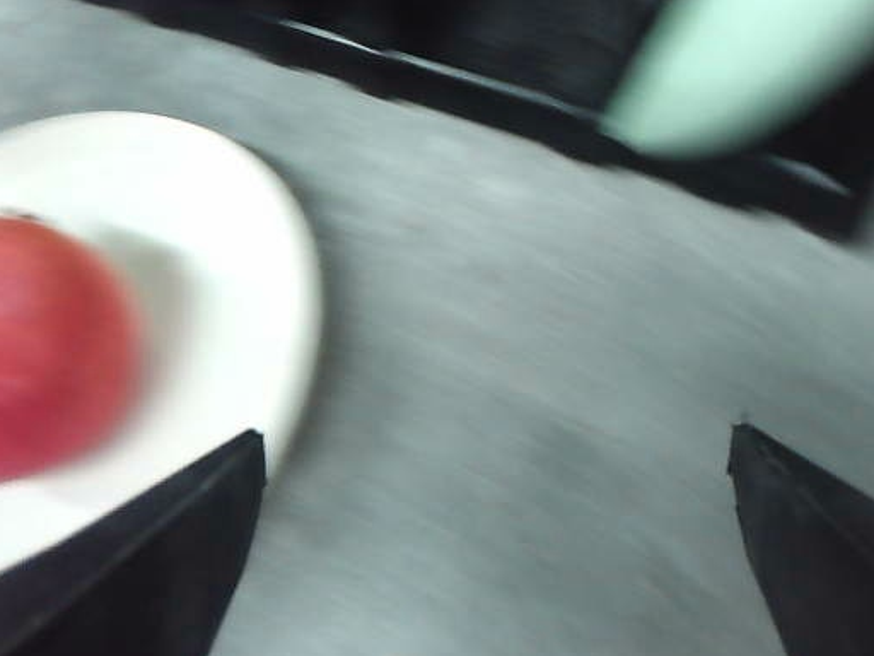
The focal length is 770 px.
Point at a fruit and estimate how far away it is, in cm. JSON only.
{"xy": [40, 342], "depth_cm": 21.1}
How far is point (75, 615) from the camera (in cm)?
7.6
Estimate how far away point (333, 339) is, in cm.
25.6
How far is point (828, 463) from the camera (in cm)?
21.0
